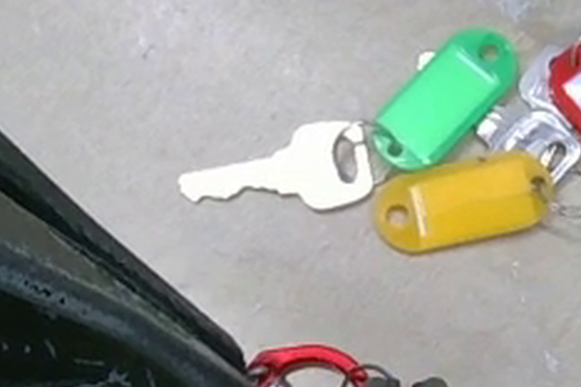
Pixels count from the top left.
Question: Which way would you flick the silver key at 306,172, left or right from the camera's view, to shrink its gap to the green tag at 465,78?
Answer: Right.

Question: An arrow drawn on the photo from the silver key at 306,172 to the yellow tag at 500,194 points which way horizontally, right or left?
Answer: Right.

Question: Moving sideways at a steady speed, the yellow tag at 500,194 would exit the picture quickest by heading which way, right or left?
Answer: Right.

